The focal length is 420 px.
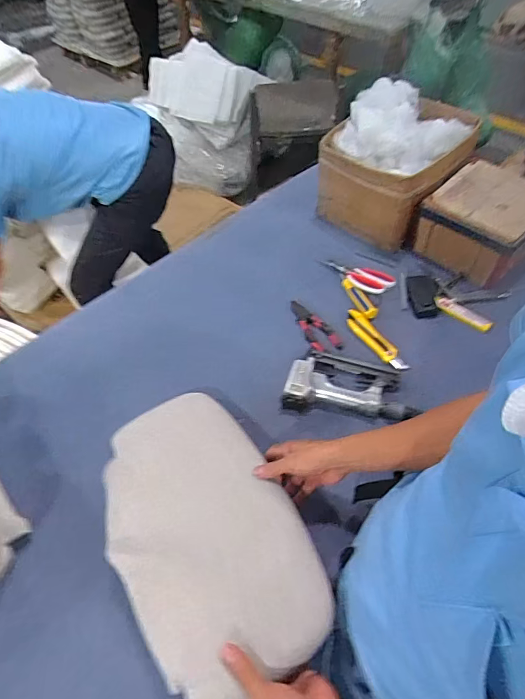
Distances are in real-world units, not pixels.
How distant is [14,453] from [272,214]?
0.804 meters

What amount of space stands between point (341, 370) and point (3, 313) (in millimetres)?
1694

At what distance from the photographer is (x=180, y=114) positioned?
238.4cm

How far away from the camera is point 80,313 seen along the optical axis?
99.2cm

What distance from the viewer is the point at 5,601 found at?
1.992ft

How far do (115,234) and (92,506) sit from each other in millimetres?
1092

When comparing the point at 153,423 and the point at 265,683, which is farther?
the point at 153,423

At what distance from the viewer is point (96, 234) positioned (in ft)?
4.880

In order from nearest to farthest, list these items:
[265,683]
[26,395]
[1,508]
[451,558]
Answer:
[451,558] → [265,683] → [1,508] → [26,395]

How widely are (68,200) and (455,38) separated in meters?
1.910

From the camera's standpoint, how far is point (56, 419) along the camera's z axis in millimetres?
814

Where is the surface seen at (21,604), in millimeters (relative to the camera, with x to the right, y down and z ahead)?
(-343, 362, 600)

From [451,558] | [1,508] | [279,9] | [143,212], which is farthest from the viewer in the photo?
[279,9]

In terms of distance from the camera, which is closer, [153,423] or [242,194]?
[153,423]

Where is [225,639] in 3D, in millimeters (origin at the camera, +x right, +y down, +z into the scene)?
(-41, 326, 476)

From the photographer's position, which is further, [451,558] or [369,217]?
[369,217]

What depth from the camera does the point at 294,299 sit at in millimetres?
926

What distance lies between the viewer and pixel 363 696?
19.02 inches

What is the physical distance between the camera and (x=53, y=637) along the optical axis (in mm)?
570

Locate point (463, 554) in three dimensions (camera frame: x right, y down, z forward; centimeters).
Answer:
(13.4, 13.6, 28.1)

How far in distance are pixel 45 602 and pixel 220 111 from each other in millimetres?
2388

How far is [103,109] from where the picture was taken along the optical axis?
128.0 centimetres

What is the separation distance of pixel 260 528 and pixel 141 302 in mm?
597
